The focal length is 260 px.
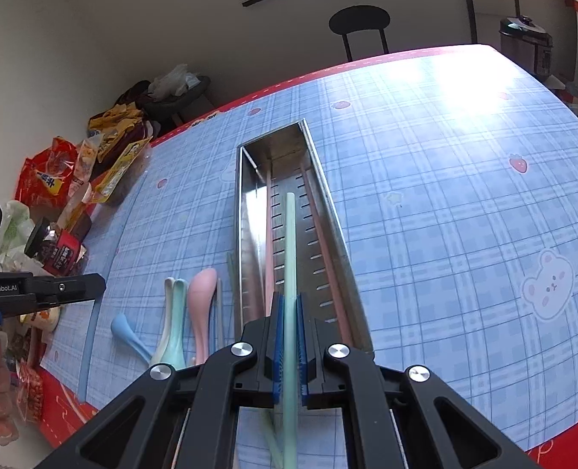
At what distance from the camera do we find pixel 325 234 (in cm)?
24.8

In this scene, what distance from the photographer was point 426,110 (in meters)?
0.293

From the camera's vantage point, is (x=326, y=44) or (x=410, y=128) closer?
(x=410, y=128)

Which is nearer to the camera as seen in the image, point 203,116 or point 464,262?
point 464,262

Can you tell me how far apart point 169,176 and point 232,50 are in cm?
92.1

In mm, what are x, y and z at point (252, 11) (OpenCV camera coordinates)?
(-160, -975, 832)

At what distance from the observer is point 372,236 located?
0.231 metres

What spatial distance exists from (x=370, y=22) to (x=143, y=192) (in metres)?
0.975

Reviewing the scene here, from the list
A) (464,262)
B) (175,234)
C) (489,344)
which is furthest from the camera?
(175,234)

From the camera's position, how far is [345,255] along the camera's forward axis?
0.186 metres

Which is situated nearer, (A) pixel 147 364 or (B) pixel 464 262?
(B) pixel 464 262

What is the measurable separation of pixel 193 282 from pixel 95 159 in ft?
2.898

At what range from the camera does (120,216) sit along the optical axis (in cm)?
46.4

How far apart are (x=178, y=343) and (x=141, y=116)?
102.8 centimetres

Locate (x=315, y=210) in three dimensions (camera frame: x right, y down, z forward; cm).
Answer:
(2.7, -2.4, 27.0)

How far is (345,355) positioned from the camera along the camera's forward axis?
7.6cm

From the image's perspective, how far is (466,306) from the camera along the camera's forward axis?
0.163 meters

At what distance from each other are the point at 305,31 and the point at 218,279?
1.161m

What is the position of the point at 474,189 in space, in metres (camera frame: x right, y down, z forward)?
(0.183, -0.043, 0.209)

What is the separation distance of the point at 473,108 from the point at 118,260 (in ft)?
1.956

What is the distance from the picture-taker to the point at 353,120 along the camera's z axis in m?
0.336

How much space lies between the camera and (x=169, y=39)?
2.967 ft

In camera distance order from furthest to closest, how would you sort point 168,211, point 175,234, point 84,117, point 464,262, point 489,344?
point 84,117 → point 168,211 → point 175,234 → point 464,262 → point 489,344
